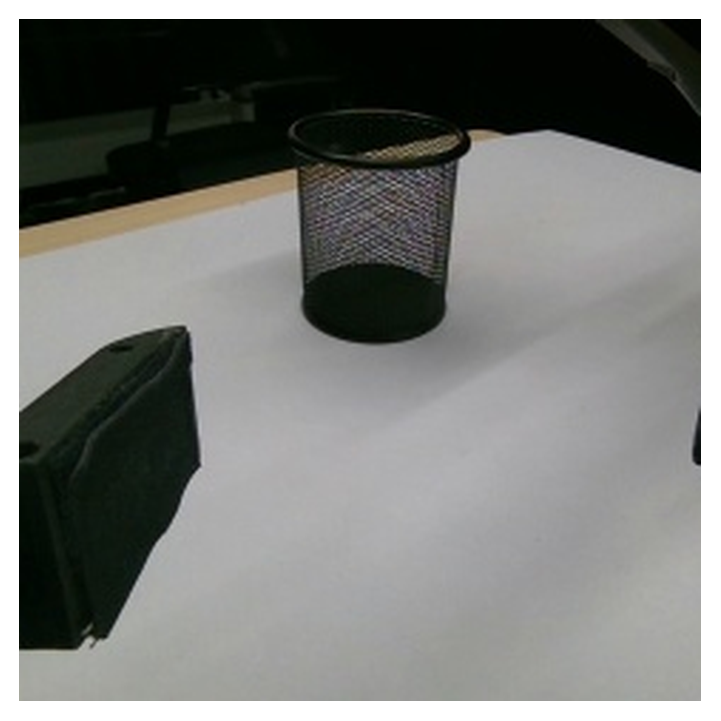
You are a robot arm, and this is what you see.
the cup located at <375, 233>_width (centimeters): 7.6
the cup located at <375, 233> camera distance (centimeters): 29.4
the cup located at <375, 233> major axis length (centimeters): 12.7
